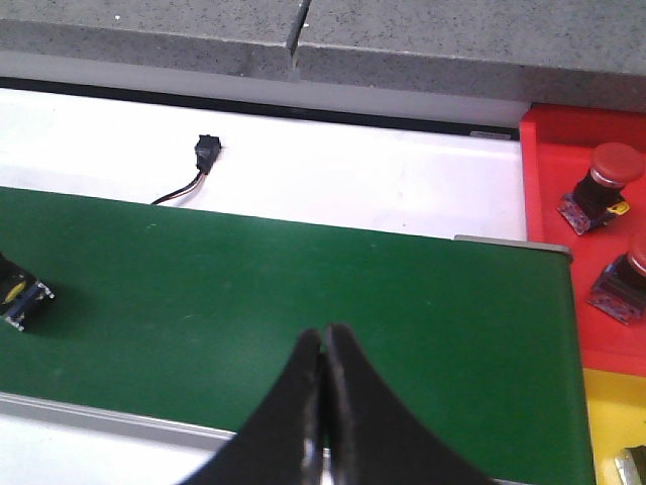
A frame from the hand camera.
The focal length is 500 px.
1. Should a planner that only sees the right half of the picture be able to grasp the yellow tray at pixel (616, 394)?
yes
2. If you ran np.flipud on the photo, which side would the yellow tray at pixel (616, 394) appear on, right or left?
right
